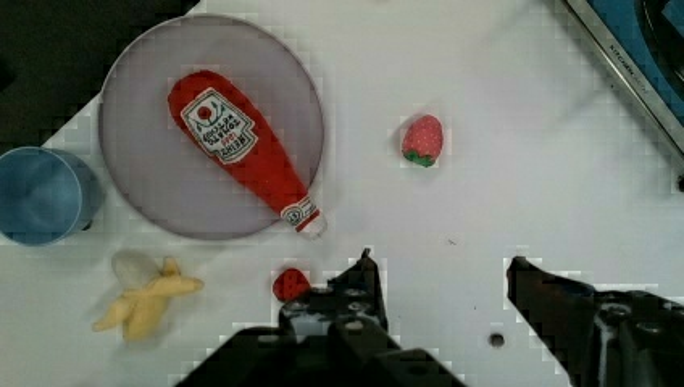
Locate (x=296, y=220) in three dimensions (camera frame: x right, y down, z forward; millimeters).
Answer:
(-55, 33, 510)

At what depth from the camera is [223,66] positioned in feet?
1.741

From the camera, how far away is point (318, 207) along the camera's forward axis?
0.545 meters

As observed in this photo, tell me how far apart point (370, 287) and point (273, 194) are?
374mm

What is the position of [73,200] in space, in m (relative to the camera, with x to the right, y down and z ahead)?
(-0.293, 0.013, 0.530)

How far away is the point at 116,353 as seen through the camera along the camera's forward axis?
54.5 cm

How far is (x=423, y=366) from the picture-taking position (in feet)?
0.285

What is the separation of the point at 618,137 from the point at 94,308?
605 millimetres

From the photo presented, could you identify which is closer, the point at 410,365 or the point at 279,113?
the point at 410,365

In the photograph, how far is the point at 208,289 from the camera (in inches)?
21.67

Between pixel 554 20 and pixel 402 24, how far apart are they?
0.549ft

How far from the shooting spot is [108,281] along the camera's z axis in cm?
54.6

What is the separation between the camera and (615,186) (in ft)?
1.807

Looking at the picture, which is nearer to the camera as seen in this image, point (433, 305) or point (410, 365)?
point (410, 365)

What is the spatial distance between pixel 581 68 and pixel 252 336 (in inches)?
21.68

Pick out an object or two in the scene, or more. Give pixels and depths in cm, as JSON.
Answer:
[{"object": "ketchup", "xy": [246, 158], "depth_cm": 49.0}, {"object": "plate", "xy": [145, 186], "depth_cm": 53.3}]

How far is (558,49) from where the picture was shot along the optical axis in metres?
0.551

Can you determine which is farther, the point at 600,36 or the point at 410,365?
the point at 600,36
